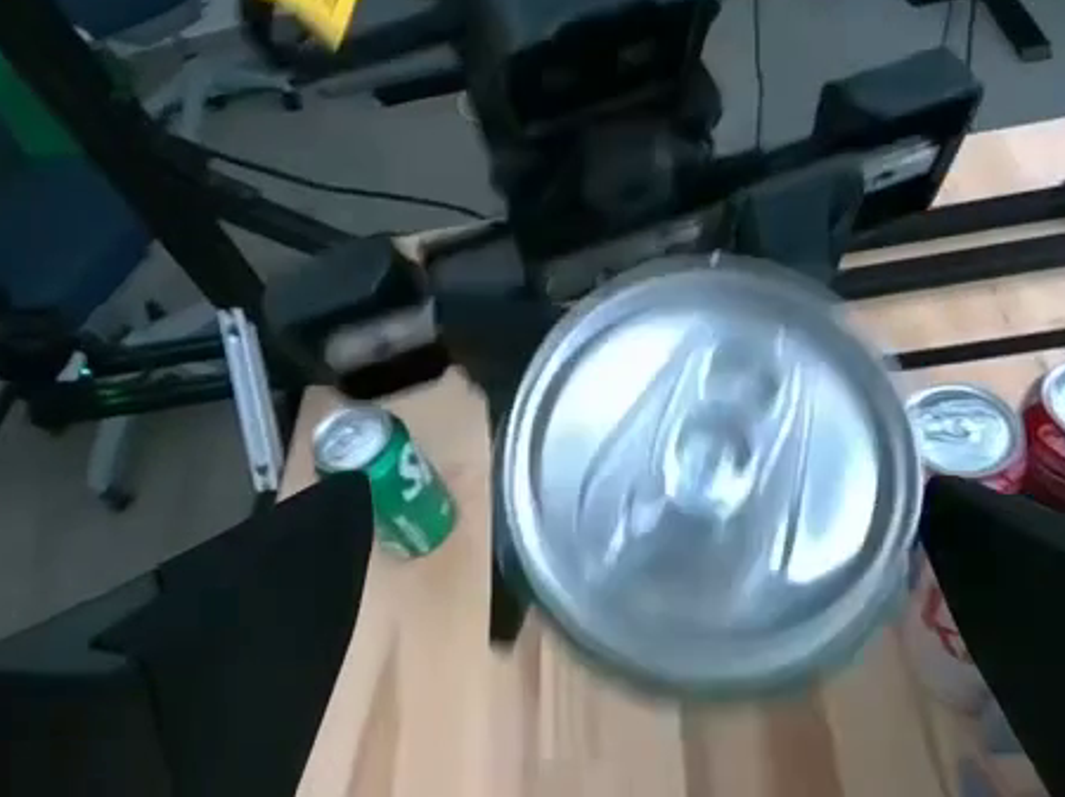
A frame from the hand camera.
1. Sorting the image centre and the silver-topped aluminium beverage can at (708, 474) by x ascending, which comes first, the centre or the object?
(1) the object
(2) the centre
(2)
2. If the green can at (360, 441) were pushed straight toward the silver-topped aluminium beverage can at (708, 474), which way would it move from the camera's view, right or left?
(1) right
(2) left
(1)
